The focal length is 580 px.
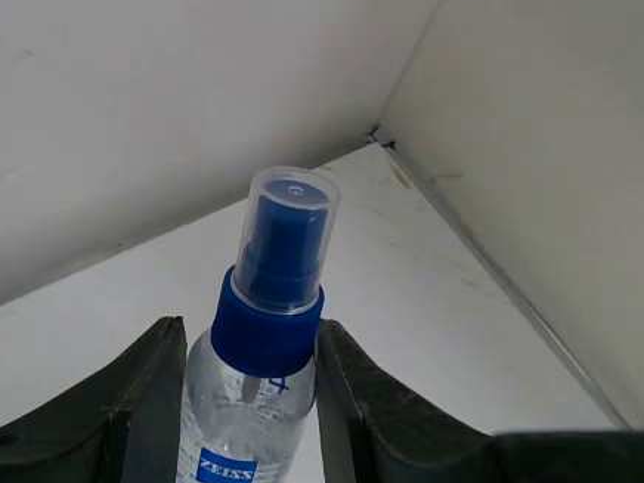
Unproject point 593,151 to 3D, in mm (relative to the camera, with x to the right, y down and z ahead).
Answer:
(253, -84, 565)

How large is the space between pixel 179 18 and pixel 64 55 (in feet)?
0.274

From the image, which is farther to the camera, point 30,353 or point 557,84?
point 557,84

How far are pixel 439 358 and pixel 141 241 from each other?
318 mm

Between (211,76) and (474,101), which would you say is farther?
(474,101)

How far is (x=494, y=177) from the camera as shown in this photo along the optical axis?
65.8cm

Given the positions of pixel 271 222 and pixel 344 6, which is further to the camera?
pixel 344 6

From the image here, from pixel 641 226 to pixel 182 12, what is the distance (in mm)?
447

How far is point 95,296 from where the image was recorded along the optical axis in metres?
0.490

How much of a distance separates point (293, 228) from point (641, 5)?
1.621 ft

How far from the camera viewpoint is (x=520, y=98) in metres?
0.599

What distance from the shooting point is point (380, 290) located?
1.981 feet

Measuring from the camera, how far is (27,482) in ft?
0.158

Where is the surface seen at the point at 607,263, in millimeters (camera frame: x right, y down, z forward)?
(283, 23, 596)

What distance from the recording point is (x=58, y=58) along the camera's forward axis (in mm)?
353

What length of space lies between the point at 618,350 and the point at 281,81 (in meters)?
0.444

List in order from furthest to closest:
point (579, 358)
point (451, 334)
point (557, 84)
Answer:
1. point (579, 358)
2. point (451, 334)
3. point (557, 84)

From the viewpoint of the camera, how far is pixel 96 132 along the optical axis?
42.7 cm

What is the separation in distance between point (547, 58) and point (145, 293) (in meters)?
0.431

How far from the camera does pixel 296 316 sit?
0.408ft

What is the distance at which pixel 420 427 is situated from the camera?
79mm

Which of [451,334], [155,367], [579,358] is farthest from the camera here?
[579,358]

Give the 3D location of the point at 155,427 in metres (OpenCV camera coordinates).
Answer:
(-0.030, 0.033, 0.100)
